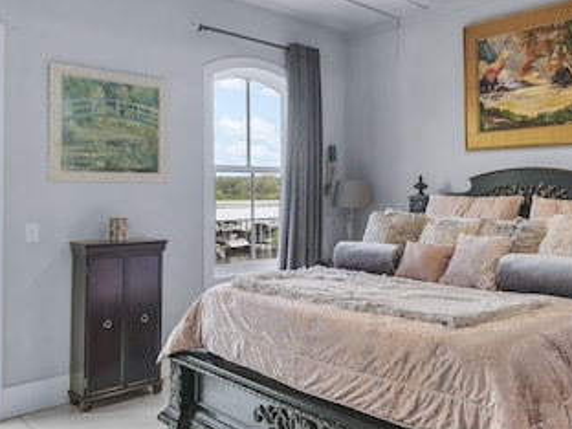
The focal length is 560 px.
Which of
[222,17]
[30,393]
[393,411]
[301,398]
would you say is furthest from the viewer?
[222,17]

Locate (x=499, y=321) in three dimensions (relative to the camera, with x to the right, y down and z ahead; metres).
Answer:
(0.91, 0.46, 2.29)

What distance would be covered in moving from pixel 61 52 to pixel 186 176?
4.01ft

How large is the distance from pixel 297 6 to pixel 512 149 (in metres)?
2.30

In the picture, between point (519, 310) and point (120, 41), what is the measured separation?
3427mm

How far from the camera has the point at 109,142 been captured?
14.2 ft

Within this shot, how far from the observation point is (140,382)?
4.18m

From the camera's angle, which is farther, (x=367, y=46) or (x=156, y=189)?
(x=367, y=46)

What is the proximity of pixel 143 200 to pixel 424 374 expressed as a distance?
9.77 feet

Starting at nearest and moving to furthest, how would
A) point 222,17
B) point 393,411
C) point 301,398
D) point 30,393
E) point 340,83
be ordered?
point 393,411 → point 301,398 → point 30,393 → point 222,17 → point 340,83

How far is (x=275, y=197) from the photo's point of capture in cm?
541

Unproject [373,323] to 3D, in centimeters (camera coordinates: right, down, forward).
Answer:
(38, 46, 237)

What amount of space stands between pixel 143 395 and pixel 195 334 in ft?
3.70

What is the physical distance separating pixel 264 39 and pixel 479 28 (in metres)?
1.89

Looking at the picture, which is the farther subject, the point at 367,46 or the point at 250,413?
the point at 367,46

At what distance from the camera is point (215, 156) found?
4.99 metres

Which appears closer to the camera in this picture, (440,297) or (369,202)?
(440,297)

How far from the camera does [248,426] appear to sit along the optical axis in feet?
9.86

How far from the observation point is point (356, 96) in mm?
5629

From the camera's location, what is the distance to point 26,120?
13.2ft

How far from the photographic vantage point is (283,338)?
107 inches

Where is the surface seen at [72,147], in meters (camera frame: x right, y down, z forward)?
(-1.42, -0.47, 4.20)

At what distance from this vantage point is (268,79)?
5.24 meters
